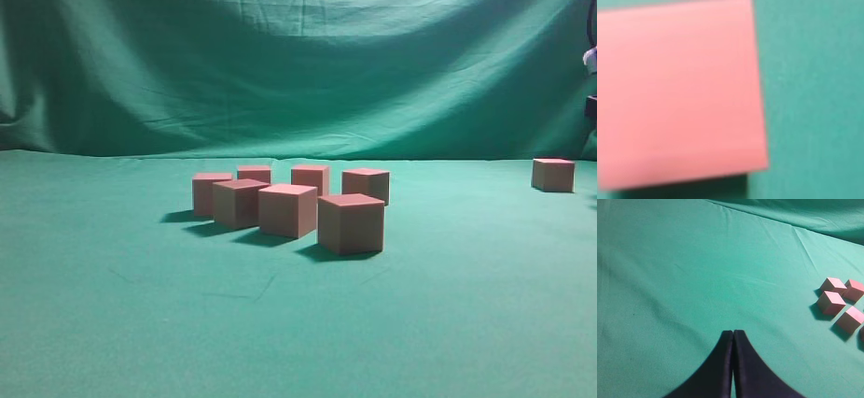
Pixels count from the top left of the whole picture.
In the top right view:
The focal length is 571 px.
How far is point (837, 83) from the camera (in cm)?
12.9
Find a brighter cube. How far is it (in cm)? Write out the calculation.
Position in the image: (669, 91)
Edge pixels: (661, 4), (681, 181)
Span in pixels = √((681 − 661)² + (181 − 4)²) = 178 px
Physical span ≈ 3.0 cm
Depth = focal length × physical span ÷ span in pixels = 571 × 3.0 ÷ 178 = 9.6 cm
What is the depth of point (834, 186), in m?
0.132
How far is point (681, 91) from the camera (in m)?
0.096
